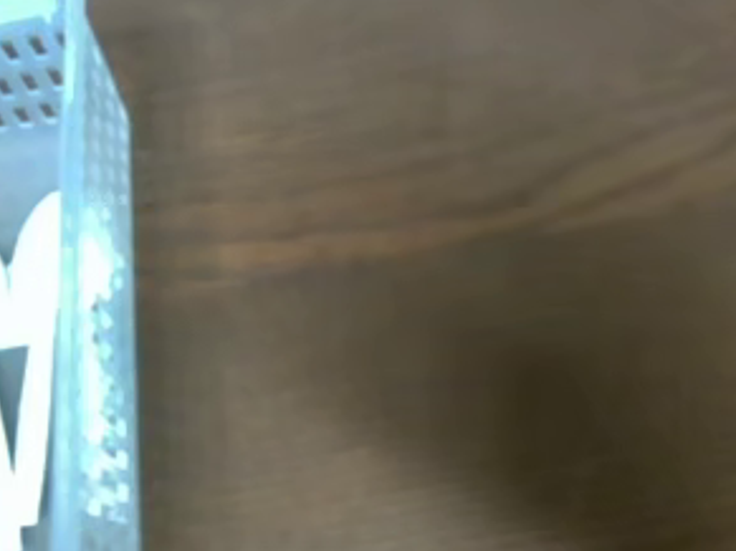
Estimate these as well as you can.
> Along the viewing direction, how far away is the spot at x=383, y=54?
17.7 in
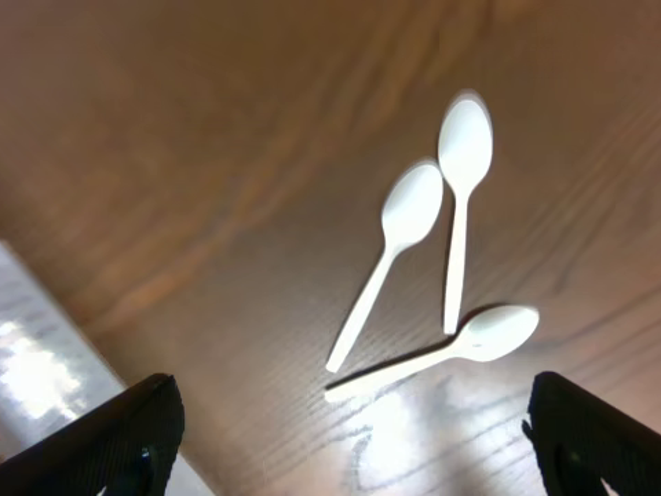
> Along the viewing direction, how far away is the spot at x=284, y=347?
13.3 in
